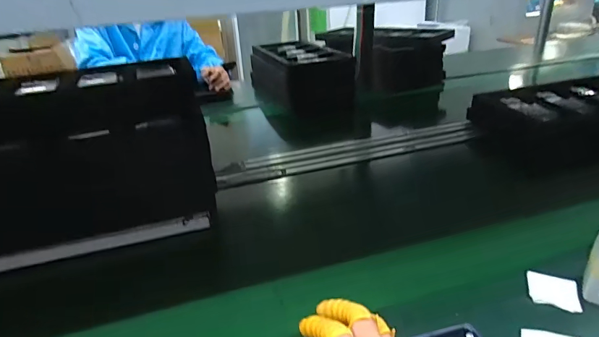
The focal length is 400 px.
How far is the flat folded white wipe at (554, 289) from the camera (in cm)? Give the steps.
Endpoints: (526, 271), (582, 312)
Real size ≈ 8.5 cm
Size in pixels = √((582 − 526)² + (312 − 271)²) = 69 px
Depth = focal length × real size ÷ size in pixels = 400 × 8.5 ÷ 69 = 49.3 cm
